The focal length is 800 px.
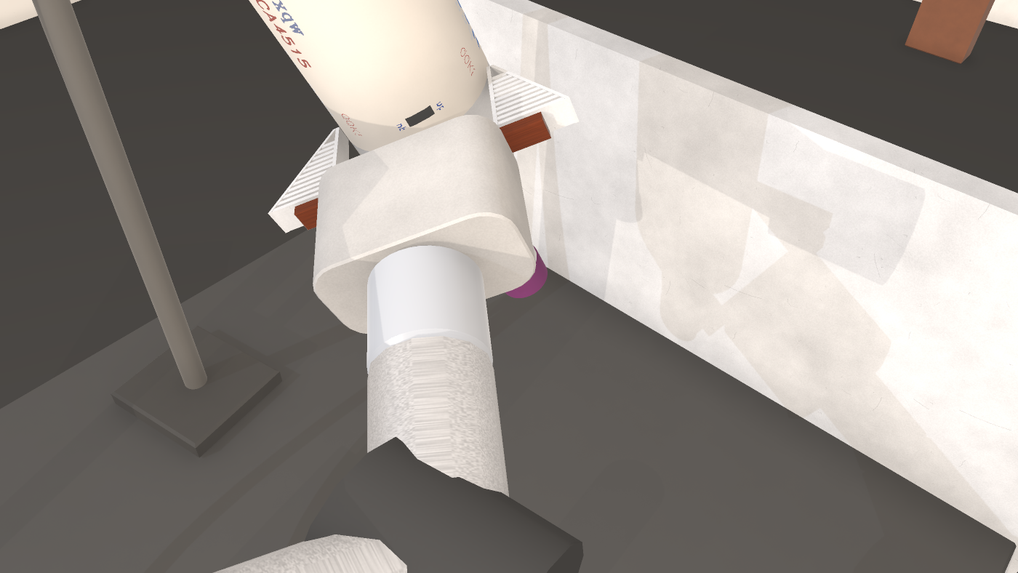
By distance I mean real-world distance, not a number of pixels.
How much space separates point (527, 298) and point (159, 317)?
28.4cm

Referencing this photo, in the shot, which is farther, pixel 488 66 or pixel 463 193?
pixel 488 66

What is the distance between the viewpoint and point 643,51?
20.67 inches

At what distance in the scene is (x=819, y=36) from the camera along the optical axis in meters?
2.499

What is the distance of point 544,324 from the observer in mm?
643

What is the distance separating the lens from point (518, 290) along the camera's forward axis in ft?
1.560

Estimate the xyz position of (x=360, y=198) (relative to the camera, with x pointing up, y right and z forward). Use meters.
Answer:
(0.034, -0.058, 0.310)

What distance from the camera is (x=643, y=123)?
1.769ft

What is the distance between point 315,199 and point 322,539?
17.8 cm

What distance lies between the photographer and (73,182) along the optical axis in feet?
6.085

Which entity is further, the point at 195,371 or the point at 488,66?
the point at 195,371

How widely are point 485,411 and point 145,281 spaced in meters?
0.331

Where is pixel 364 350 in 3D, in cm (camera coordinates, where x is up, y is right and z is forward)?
(-4.9, -11.2, 61.8)

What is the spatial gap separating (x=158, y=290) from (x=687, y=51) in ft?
7.125

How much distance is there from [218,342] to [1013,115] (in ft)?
7.569

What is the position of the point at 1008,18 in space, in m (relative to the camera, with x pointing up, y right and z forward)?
(0.868, 1.619, 2.578)

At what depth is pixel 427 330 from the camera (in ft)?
0.856

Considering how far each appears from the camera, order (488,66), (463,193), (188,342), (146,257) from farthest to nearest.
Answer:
(188,342) > (146,257) > (488,66) > (463,193)

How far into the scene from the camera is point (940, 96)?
2.249m

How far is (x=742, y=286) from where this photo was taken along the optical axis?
556mm

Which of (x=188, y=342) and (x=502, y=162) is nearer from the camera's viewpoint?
(x=502, y=162)

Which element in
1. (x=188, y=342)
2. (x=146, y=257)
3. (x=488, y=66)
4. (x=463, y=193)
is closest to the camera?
(x=463, y=193)

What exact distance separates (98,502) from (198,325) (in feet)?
0.527
